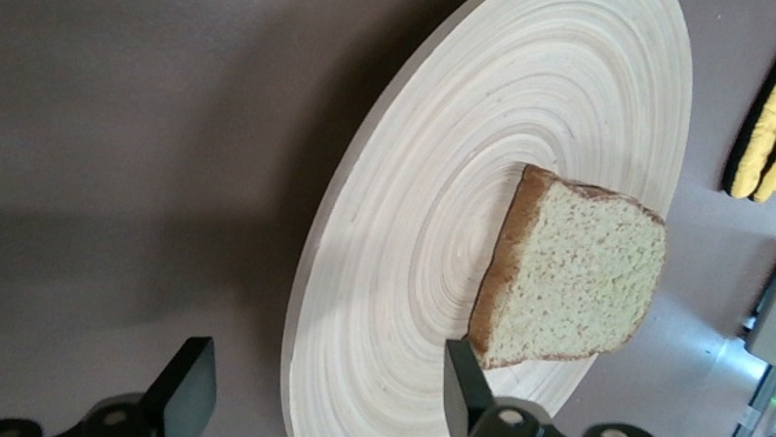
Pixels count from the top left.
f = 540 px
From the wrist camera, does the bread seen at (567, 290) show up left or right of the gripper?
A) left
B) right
B) right
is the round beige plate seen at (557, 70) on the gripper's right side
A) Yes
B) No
A) Yes
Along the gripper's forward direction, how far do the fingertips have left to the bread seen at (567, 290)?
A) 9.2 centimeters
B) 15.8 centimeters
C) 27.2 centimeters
B) 15.8 centimeters
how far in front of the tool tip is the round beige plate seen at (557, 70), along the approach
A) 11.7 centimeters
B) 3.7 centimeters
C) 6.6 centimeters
A) 11.7 centimeters
